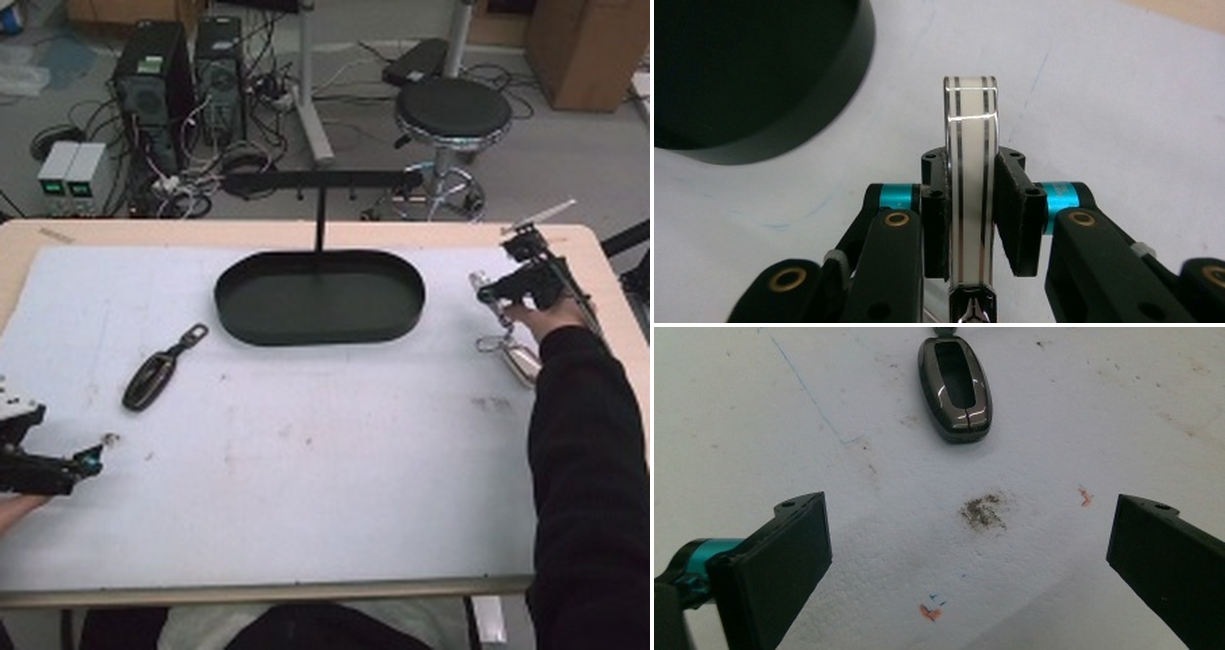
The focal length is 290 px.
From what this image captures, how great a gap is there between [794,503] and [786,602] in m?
0.029

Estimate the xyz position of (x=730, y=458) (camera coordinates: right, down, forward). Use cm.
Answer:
(-11.8, -1.7, 16.3)

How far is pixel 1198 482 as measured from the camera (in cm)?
16.3

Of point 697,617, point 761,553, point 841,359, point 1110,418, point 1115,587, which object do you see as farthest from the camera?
point 841,359

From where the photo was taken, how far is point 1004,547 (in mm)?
140

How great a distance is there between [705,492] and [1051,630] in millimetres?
181

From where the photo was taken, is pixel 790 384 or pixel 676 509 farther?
pixel 790 384

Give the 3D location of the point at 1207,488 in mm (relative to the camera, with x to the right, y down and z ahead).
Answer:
(149, 0, 161)

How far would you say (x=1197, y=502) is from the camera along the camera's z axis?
0.156 meters

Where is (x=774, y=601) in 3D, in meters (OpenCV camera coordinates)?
(-0.036, 0.025, 0.064)

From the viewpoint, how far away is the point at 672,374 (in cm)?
19.8

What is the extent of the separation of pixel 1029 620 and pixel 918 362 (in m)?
0.166

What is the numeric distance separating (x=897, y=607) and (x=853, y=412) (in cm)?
12.1

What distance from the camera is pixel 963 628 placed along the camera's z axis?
121 mm

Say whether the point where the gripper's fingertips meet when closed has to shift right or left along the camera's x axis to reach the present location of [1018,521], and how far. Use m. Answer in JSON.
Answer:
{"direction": "right", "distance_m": 0.030}

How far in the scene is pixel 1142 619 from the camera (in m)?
0.124

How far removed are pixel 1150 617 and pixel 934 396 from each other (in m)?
0.152

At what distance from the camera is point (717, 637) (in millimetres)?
100

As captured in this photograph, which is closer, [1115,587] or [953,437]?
[1115,587]

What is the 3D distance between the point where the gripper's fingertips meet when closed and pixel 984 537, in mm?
35

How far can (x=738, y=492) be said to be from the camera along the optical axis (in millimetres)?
152

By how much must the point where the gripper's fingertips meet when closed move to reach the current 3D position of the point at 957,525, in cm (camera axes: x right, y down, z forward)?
(-0.1, 1.1, 3.2)

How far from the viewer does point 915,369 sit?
0.680 feet

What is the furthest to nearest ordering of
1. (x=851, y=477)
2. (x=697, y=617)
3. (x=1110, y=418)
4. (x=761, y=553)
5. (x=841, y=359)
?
(x=841, y=359) → (x=1110, y=418) → (x=851, y=477) → (x=697, y=617) → (x=761, y=553)

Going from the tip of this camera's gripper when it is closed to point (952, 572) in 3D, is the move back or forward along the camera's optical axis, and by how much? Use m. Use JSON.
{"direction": "forward", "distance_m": 0.020}

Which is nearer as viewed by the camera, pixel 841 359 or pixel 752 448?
pixel 752 448

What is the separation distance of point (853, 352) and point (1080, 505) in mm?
188
